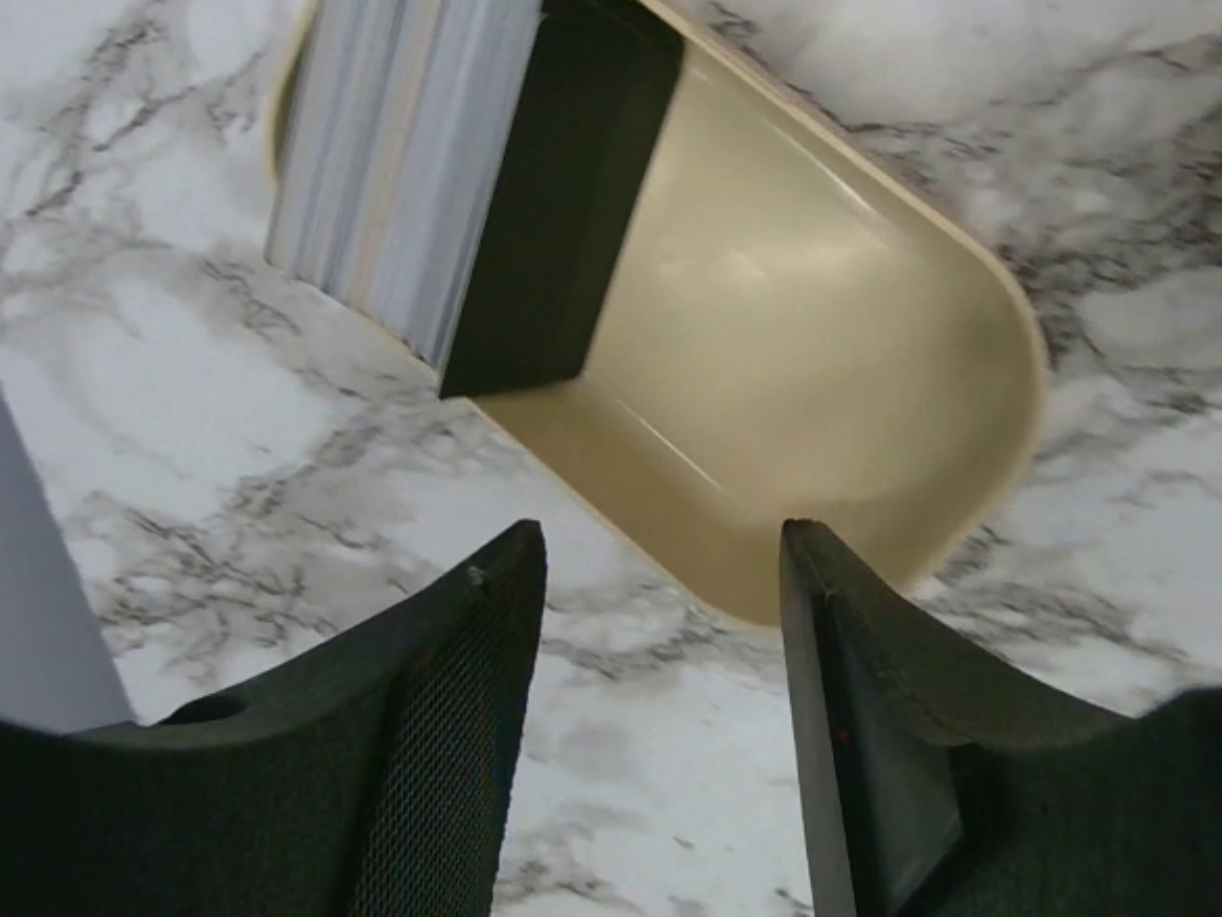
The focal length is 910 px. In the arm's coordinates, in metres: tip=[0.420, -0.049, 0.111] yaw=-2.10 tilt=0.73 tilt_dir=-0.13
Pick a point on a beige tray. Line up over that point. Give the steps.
Beige tray: at (817, 377)
Going straight down, the gripper lands at: (790, 427)
Error right in the picture ≈ 0.006 m
Error up in the picture ≈ 0.013 m
Picture right, in the arm's axes = (cos(yaw), sin(yaw)) = (cos(-2.10), sin(-2.10)) = (-0.505, -0.863)
Picture up, in the arm's axes = (-sin(yaw), cos(yaw)) = (0.863, -0.505)
Move = error right · picture right + error up · picture up = 0.006 · (-0.505, -0.863) + 0.013 · (0.863, -0.505) = (0.008, -0.012) m
New position = tip + move = (0.420, -0.049) + (0.008, -0.012) = (0.428, -0.061) m
Length of the move = √(0.008² + (-0.012)²) = 0.014 m
Lined up before the move (within 0.02 m)? 0.014 < 0.02, so yes
